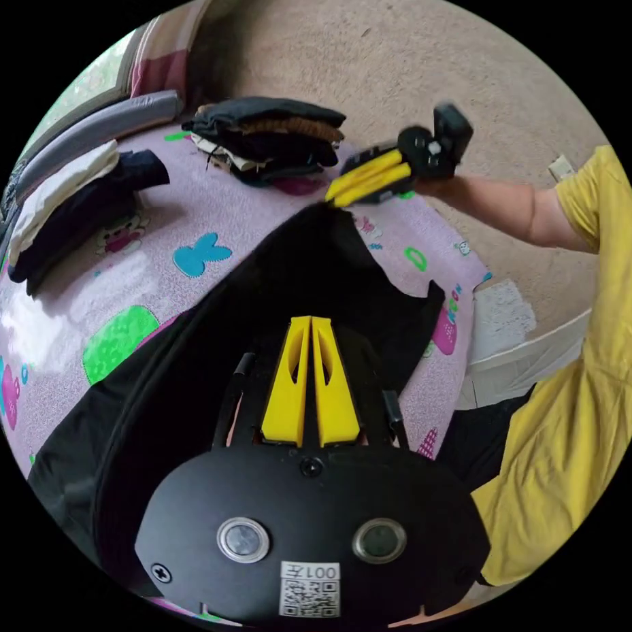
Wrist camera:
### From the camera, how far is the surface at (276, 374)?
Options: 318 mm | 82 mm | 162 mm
82 mm

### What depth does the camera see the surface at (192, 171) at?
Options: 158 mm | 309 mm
309 mm

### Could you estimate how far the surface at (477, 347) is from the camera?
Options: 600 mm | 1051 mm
600 mm

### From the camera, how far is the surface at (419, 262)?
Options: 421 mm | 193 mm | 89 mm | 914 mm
421 mm

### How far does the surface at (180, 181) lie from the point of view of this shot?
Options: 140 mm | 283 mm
283 mm

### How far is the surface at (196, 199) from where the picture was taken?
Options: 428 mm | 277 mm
277 mm

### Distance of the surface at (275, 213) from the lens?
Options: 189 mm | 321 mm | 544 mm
321 mm

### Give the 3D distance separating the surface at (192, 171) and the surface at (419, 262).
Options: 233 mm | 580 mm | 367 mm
580 mm

